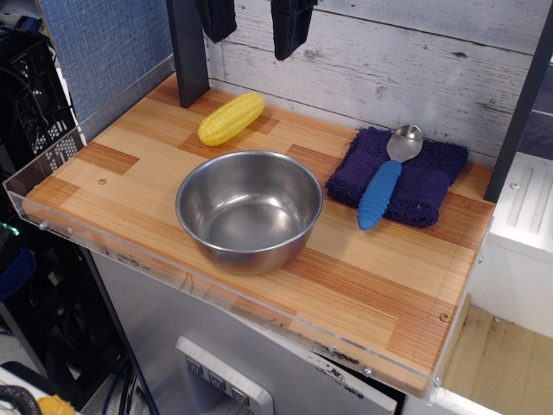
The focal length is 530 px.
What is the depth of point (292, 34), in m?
0.328
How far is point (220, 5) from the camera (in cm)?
36.2
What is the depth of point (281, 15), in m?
0.320
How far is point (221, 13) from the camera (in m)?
0.365
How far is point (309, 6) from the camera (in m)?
0.316
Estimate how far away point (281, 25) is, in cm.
32.5
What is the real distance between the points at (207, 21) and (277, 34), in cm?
5.8
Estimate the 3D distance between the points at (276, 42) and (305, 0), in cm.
3.4
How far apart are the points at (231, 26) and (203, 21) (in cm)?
2.5
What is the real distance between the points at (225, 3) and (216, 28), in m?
0.017
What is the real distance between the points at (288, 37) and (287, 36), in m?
0.001
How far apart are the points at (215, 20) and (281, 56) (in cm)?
5.8
